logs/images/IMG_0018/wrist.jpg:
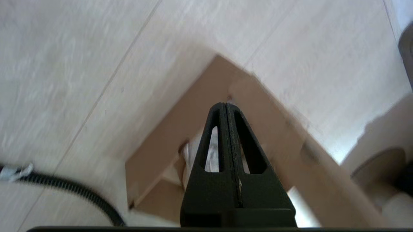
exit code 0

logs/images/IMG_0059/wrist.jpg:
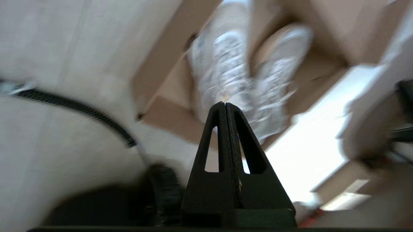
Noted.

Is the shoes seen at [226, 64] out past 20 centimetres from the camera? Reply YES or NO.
YES
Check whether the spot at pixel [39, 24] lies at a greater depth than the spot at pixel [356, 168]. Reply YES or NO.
NO
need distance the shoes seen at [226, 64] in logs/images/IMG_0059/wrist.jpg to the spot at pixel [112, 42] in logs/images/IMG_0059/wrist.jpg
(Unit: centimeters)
~21.7 centimetres
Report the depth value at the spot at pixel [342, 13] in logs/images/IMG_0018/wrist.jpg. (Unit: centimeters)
~49.2 centimetres
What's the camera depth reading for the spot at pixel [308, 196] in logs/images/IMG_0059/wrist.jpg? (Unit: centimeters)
~121.6 centimetres
